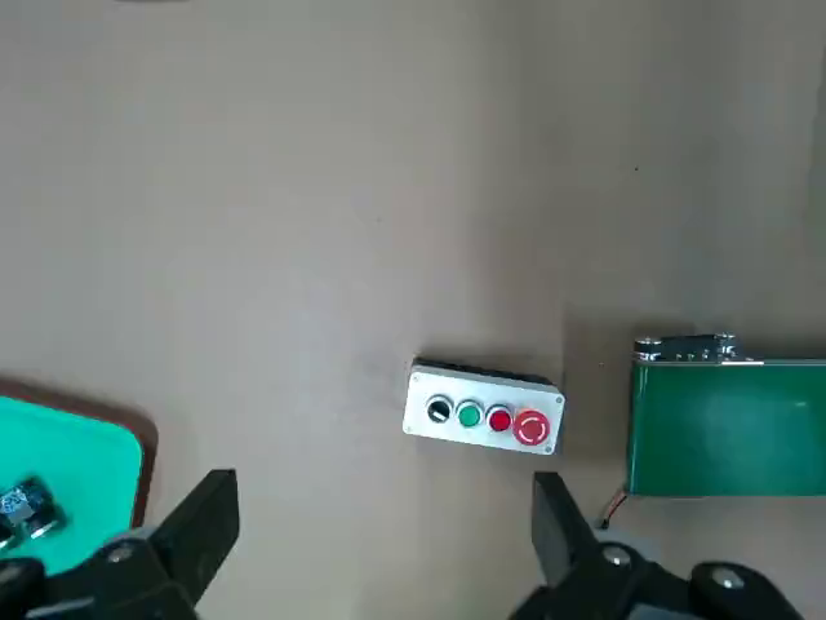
**How far would the fingers have to move in a straight line to touch the round red button at (532, 426)? Answer in a sentence.**
The round red button at (532, 426) is located 15.7 in from the end effector's fingertips.

**How far into the scene is the control box at (457, 403), counting from the camera? Answer in a sentence.**
The control box at (457, 403) is at a depth of 21.4 in.

**Which direction and how far sideways to align the fingertips with the control box at (457, 403)? Answer in a sentence.**
Lining my fingers up with the control box at (457, 403) takes a sideways move of 1.9 in to the right.

